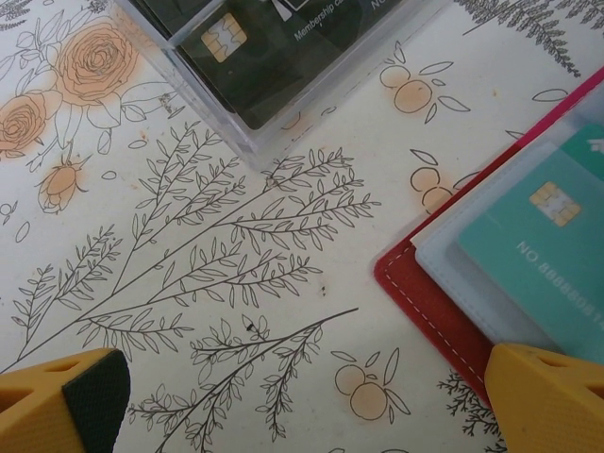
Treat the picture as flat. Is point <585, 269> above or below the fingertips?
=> above
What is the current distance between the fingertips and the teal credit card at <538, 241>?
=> approx. 2.7 in
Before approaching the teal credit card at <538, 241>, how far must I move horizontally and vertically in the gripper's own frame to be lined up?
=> right: 2.4 in; up: 1.0 in
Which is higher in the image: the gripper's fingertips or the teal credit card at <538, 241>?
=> the teal credit card at <538, 241>
